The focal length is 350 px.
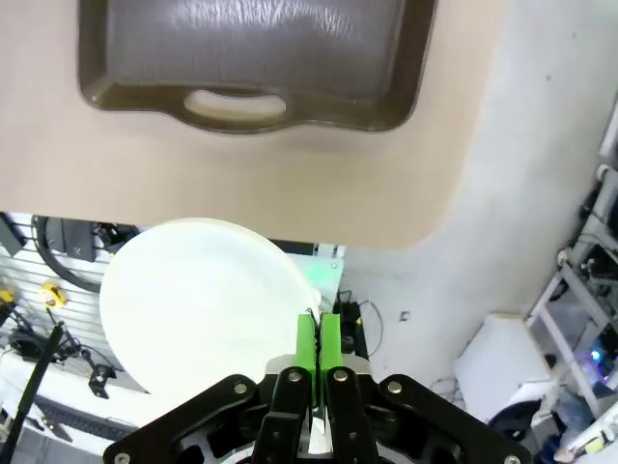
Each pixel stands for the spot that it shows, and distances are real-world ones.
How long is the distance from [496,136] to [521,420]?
4.797 feet

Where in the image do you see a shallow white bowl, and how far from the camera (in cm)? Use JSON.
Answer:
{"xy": [194, 300], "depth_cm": 18.1}

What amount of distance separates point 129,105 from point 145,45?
0.055 metres

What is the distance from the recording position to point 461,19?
240 millimetres

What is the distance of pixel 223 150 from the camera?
0.307m

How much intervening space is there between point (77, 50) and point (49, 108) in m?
0.091

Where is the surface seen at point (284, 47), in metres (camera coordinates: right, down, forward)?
(-0.021, -0.155, 0.254)

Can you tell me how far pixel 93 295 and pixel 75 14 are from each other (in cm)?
54.4

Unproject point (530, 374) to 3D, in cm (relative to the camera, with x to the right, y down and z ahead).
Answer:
(104.3, 63.6, 133.8)

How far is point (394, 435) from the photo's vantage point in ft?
0.316

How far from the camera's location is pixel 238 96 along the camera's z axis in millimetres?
272

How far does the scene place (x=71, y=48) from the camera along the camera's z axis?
0.238 meters

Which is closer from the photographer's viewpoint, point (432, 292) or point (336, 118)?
point (336, 118)

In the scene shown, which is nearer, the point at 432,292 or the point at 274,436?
the point at 274,436

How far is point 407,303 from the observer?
1637mm

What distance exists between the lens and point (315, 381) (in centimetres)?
11.3

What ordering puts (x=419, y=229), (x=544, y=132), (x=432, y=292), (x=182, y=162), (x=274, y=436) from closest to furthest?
(x=274, y=436) → (x=182, y=162) → (x=419, y=229) → (x=544, y=132) → (x=432, y=292)

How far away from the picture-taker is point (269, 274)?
0.170 metres
